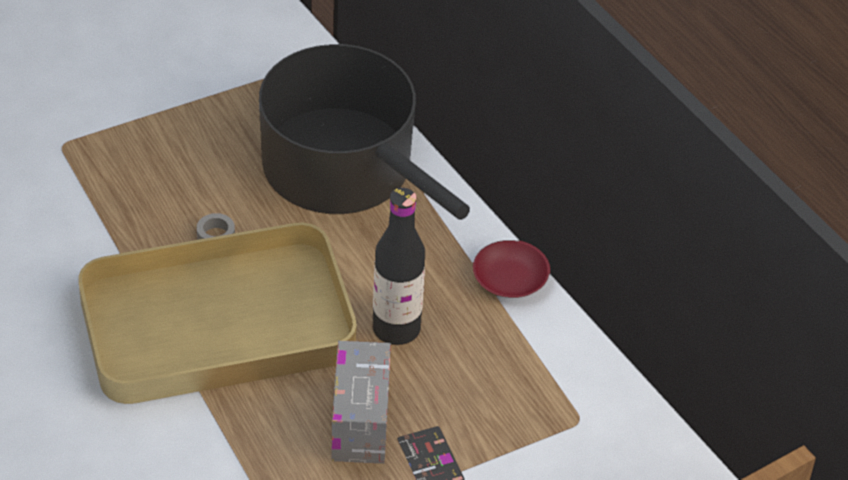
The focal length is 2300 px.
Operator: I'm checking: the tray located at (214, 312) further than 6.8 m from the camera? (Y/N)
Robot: N
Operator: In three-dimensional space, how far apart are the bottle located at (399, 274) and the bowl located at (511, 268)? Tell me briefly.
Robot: About 0.23 m.
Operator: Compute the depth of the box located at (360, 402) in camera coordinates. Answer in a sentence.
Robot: I'd say 2.65 m.
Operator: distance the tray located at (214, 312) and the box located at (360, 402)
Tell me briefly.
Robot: About 0.28 m.
